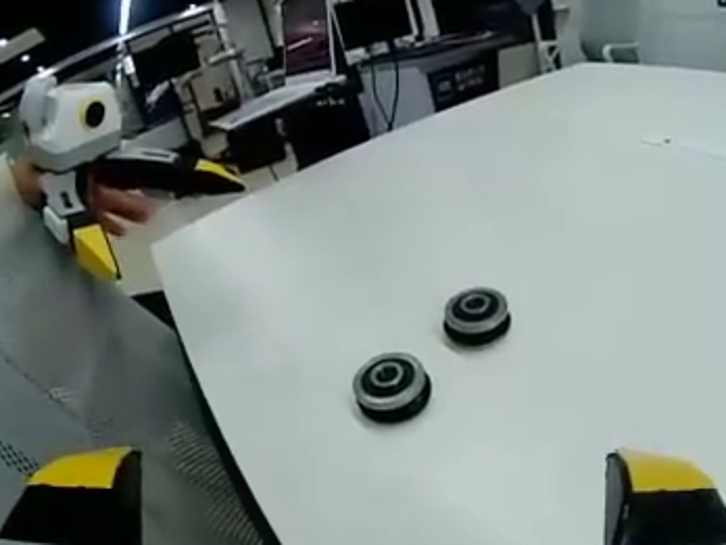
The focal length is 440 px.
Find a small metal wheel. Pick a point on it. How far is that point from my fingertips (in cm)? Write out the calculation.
Where the fingertips would meet: at (367, 452), depth ≈ 12.5 cm
Small metal wheel: at (393, 385), depth ≈ 23.6 cm
Forward = object depth - fingertip depth = 23.6 - 12.5 = 11.1 cm
Right of the fingertips ≈ 1.7 cm
Down from the fingertips ≈ 1.3 cm
Total distance = √(forward² + right² + down²) = √(11.1² + 1.7² + 1.3²) = 11.3 cm
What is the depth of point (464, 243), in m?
0.386
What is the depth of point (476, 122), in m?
0.721
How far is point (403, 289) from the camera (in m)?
0.352
